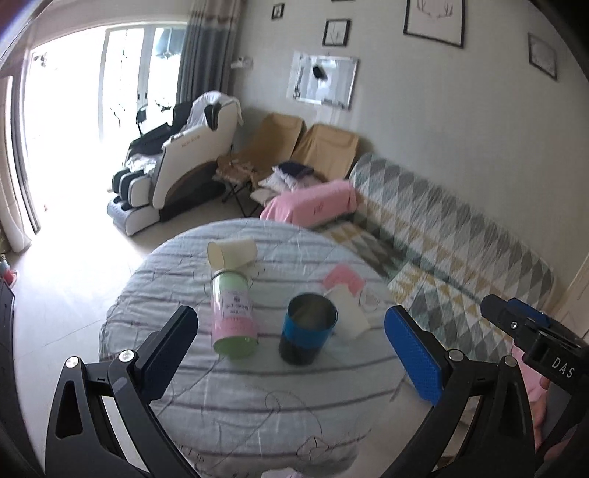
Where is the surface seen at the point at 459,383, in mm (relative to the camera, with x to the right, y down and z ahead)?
(55, 45, 46)

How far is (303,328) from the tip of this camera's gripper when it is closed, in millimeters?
145

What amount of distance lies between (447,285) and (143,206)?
2.174 metres

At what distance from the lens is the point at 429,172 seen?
1.204m

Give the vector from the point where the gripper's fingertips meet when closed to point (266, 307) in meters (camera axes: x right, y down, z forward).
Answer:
(-0.041, 0.084, 0.269)

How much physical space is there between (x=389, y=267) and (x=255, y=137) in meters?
1.725

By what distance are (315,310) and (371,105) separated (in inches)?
62.07

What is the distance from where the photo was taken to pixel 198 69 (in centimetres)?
182.8

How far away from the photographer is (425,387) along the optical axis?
0.202ft

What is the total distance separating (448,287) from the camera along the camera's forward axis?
40.52 inches

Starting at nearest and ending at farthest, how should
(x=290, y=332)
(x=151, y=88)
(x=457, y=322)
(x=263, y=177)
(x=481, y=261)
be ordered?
(x=290, y=332), (x=457, y=322), (x=481, y=261), (x=263, y=177), (x=151, y=88)

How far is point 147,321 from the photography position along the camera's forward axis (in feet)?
1.042

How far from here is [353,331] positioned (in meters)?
0.332

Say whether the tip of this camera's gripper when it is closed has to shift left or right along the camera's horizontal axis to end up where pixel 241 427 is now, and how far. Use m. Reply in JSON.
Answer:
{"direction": "left", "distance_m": 0.062}

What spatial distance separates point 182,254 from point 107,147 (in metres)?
2.522

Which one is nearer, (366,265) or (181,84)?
(366,265)

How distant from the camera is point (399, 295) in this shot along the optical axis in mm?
945

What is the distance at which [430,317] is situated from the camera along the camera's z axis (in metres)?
0.840

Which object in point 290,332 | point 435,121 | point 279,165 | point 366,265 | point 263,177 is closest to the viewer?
point 290,332

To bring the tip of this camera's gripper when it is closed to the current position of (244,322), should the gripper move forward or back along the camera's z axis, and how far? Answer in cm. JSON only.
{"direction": "forward", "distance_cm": 16.9}

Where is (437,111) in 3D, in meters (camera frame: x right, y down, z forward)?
(0.925, -0.811, 1.011)

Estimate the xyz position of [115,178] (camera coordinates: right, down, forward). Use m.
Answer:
(-1.510, -0.555, 1.481)

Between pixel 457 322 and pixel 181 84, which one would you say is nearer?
pixel 457 322

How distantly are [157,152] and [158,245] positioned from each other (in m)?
0.970

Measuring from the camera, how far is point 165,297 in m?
0.369

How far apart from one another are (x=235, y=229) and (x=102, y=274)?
1331 millimetres

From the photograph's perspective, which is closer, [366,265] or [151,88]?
[366,265]
